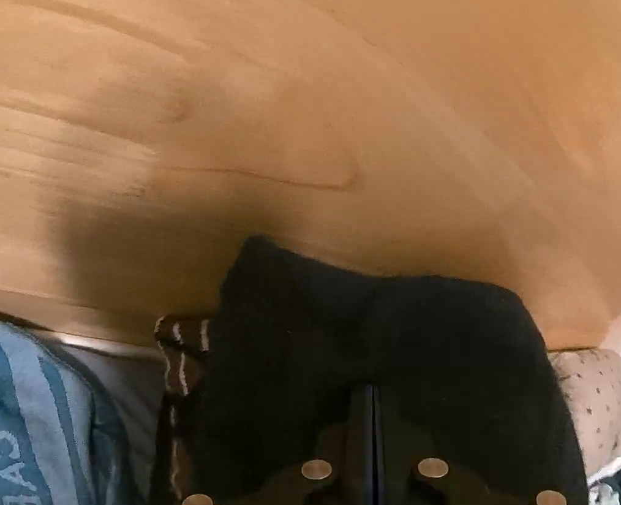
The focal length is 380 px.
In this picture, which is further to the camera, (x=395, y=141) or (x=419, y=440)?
(x=395, y=141)

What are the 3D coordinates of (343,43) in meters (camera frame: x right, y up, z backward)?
(0.006, 0.053, -0.085)

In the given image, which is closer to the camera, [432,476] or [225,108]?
[432,476]

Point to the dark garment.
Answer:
[372,342]

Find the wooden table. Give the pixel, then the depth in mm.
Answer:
(311, 59), 89 mm

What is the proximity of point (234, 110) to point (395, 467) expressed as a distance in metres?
0.10

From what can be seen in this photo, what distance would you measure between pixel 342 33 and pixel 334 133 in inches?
1.34

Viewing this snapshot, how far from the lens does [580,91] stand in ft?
0.30

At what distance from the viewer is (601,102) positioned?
9.4cm

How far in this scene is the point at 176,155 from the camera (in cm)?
11.2

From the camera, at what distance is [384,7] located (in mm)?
76

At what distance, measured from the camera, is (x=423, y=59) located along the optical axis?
0.09 meters

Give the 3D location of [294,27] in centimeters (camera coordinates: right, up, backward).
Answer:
(-0.6, 5.5, -8.1)

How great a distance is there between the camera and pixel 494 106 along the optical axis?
10.2 centimetres

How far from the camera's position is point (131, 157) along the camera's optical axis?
0.360 ft

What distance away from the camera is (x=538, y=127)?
0.11 meters

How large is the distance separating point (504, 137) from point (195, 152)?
0.332 ft

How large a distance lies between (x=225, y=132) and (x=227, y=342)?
0.08m

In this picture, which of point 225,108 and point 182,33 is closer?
point 182,33
